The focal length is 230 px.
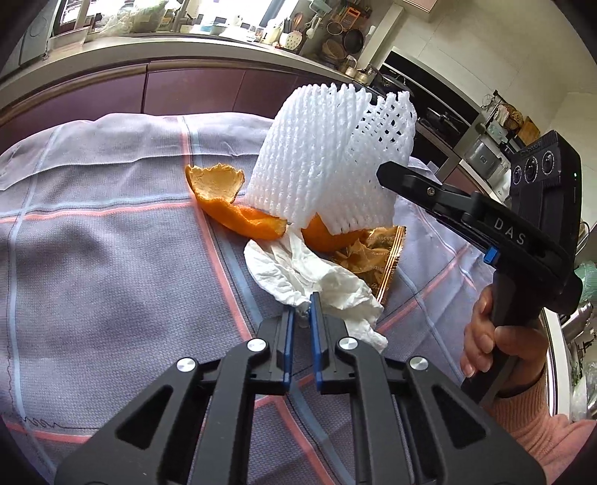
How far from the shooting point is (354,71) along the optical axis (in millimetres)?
1473

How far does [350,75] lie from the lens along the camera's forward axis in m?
1.499

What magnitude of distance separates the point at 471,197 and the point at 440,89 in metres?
2.014

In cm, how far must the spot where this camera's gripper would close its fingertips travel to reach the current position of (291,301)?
1.6

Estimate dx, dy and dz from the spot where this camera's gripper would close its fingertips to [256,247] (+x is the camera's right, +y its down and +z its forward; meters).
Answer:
(-0.027, -0.030, 0.011)

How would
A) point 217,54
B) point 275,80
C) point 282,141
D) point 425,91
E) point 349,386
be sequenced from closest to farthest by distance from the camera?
point 349,386, point 282,141, point 217,54, point 275,80, point 425,91

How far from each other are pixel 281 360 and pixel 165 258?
0.337ft

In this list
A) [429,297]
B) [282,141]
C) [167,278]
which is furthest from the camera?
[429,297]

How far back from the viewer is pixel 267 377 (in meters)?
0.067

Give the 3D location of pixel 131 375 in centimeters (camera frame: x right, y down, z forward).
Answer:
(-8.7, 7.0, 7.8)

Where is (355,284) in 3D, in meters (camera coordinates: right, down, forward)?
(0.035, 0.028, 0.141)

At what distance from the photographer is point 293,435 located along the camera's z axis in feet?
0.308

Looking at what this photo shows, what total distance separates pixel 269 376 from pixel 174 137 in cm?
22.8

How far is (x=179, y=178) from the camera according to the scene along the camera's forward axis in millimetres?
177

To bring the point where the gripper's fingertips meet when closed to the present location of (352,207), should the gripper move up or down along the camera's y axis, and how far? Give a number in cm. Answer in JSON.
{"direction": "up", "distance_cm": 5.7}

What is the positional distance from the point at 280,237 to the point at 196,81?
0.572 metres

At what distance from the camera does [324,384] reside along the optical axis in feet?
0.217

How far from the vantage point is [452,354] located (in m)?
0.183

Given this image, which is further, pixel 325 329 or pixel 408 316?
pixel 408 316

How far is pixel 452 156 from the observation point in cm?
124.9

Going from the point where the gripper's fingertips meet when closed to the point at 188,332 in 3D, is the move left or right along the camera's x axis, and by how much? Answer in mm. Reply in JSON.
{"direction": "left", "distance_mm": 62}

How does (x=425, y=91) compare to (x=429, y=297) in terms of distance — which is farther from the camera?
(x=425, y=91)

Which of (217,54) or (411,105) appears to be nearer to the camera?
(411,105)

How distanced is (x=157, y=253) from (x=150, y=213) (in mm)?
36

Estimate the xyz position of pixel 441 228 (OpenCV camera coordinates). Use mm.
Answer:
(257, -22, 361)

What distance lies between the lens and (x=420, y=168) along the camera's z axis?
1.769 feet

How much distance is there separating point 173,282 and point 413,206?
1.189 ft
